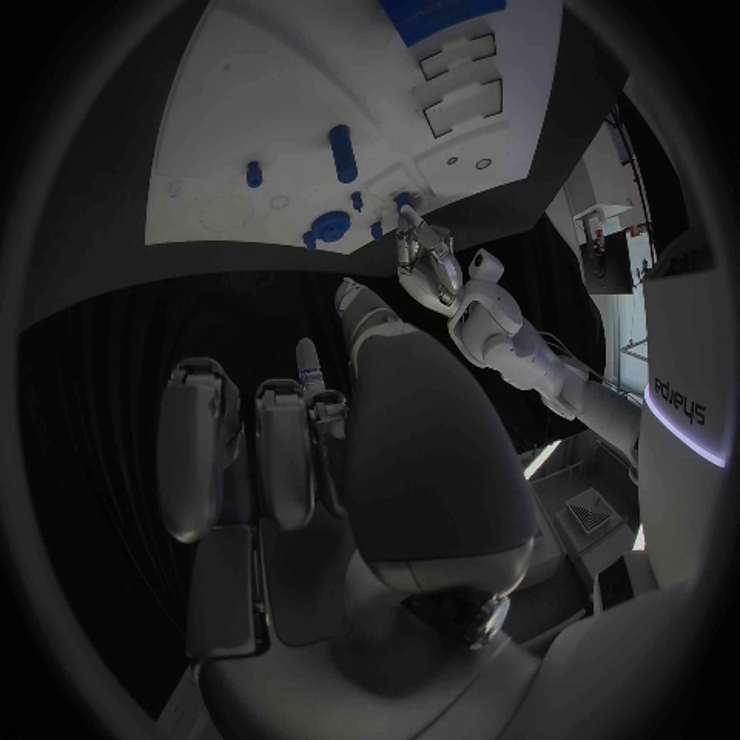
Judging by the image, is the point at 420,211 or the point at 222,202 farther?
the point at 420,211

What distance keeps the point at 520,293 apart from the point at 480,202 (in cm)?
101.5

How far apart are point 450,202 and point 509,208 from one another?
0.195m

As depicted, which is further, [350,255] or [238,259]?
[350,255]

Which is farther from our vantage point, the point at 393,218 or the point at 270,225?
the point at 393,218

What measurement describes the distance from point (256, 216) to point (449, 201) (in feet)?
1.022

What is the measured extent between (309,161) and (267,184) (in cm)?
4.9

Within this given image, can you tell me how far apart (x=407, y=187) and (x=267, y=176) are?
7.19 inches

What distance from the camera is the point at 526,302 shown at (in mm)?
1025

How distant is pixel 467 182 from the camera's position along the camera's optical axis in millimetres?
243

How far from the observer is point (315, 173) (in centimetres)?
17.2

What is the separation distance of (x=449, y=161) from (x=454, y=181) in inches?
2.20

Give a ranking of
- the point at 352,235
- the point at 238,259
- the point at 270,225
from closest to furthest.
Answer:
the point at 270,225 < the point at 238,259 < the point at 352,235

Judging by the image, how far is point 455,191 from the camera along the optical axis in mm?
269

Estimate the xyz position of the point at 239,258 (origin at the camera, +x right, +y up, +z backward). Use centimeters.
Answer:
(-21.3, 14.9, -29.1)

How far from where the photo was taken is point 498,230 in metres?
0.501

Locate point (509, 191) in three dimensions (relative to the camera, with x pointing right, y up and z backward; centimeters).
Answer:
(27.2, 26.8, -28.0)

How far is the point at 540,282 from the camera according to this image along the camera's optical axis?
0.984 metres

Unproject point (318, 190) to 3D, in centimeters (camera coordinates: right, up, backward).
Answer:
(-5.7, 17.0, -20.8)

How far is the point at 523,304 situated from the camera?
3.382ft

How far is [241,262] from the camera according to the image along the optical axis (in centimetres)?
30.8

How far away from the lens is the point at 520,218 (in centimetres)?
41.2

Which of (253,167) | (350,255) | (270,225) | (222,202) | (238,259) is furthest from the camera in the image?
(350,255)
